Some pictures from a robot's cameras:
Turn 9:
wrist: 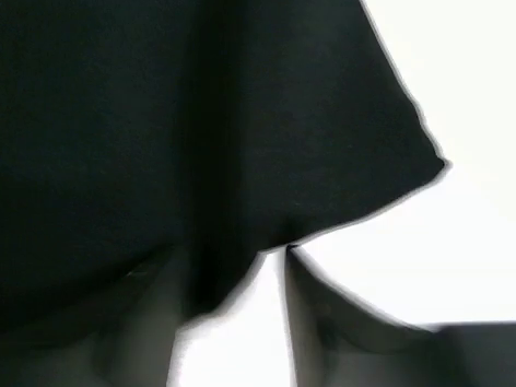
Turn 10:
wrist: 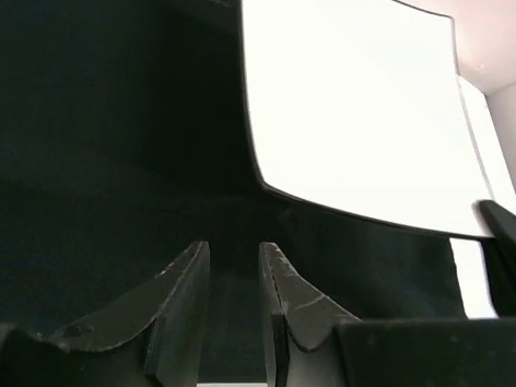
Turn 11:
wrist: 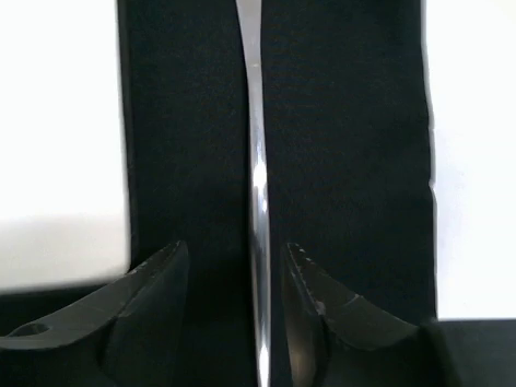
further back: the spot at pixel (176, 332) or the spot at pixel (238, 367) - The spot at pixel (238, 367)
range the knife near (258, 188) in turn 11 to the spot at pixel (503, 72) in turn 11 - 0.157 m
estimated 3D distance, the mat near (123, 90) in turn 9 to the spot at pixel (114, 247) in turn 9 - 0.052 m
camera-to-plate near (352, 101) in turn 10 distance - 0.287 m
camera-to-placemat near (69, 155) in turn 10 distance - 0.245 m
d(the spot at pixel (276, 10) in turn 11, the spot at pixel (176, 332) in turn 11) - 0.129 m
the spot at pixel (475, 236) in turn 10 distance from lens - 0.291 m
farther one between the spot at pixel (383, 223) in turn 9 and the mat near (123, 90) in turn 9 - The spot at pixel (383, 223) in turn 9
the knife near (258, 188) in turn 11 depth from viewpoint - 0.171 m
